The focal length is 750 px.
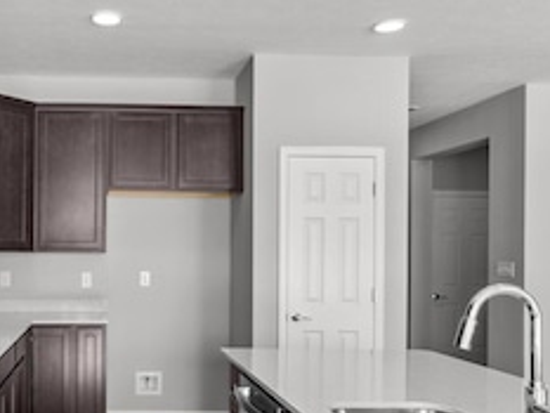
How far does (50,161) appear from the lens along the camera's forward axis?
5.10m

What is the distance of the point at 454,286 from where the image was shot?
8135 millimetres

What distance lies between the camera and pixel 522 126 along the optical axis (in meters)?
6.38

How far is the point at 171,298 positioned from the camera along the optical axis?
5.69m

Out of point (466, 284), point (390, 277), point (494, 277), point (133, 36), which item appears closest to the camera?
point (133, 36)

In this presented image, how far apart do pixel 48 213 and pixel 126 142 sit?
749 millimetres

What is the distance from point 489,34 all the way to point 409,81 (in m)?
0.95

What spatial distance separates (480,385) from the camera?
104 inches

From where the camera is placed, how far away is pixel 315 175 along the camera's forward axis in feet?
16.8

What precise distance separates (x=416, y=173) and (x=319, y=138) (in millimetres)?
3347

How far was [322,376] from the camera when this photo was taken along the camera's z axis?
2685mm

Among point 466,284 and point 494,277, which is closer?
point 494,277

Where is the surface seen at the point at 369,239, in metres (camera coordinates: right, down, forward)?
(0.60, 0.23, 5.21)

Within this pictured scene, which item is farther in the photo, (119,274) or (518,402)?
(119,274)

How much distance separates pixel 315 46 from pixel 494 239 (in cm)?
275

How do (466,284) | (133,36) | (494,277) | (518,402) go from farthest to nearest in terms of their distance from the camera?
(466,284) → (494,277) → (133,36) → (518,402)

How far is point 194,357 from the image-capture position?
5.70 m

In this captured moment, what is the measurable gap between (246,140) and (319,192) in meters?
0.64

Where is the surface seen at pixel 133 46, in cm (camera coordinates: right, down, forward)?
(-91, -101, 470)

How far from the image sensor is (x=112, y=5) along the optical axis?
12.9 ft

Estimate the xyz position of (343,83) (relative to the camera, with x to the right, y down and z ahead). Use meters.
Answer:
(0.42, -0.81, 5.25)

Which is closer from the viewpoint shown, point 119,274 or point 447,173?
point 119,274

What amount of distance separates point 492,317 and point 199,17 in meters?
3.87
